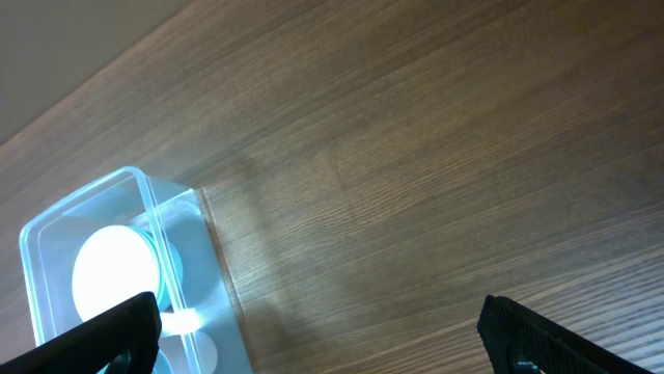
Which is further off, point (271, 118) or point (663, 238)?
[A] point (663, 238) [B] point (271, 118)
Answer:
B
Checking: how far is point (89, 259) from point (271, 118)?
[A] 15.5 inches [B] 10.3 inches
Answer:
B
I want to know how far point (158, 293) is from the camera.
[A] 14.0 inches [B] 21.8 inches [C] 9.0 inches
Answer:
A
